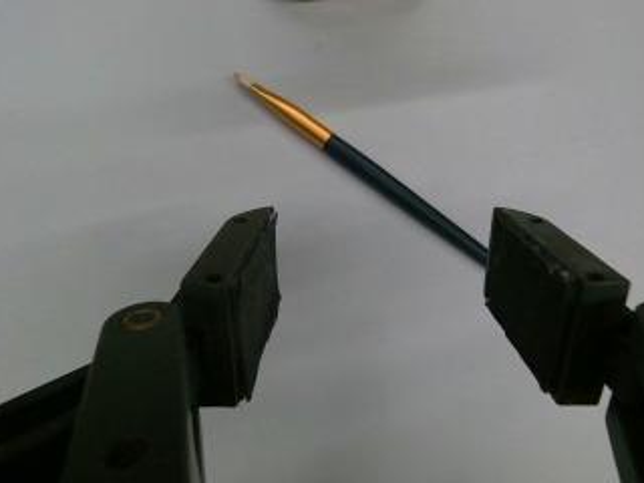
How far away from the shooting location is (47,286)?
14.7 cm

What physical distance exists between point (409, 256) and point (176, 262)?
85mm

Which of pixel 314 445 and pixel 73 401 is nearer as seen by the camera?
pixel 73 401

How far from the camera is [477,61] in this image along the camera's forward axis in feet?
0.616

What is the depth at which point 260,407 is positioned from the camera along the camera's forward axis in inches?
5.85

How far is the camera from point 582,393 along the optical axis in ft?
0.249

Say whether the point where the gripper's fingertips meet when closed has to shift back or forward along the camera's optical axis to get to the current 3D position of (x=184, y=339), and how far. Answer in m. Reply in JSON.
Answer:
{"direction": "back", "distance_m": 0.042}

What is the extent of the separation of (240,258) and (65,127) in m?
0.112

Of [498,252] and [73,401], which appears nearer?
[73,401]

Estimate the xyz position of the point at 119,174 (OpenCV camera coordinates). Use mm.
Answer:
(-70, -23, 157)

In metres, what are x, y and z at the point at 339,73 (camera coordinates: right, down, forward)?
(0.007, -0.068, 0.177)

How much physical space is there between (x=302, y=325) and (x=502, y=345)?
7.8cm

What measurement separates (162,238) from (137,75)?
62mm

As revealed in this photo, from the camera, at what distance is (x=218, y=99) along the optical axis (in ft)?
0.548

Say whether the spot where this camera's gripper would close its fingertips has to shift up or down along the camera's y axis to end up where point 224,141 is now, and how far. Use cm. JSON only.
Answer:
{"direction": "up", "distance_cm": 3.9}

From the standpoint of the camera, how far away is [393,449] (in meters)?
0.152

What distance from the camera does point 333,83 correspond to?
0.575 feet

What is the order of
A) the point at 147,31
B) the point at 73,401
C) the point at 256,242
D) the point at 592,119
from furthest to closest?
the point at 592,119 > the point at 147,31 > the point at 256,242 > the point at 73,401

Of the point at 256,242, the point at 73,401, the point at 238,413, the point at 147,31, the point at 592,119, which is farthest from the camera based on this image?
the point at 592,119

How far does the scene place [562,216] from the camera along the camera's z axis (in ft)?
0.589

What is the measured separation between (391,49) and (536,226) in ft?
0.401

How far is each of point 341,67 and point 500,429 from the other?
0.506 feet

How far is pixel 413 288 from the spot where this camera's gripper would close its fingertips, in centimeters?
5.8

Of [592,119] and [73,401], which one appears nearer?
[73,401]

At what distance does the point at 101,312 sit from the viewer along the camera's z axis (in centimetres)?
14.7

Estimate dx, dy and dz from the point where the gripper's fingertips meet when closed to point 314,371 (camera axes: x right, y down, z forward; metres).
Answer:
(-0.020, 0.043, 0.043)

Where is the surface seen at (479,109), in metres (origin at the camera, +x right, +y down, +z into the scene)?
(0.068, -0.057, 0.183)
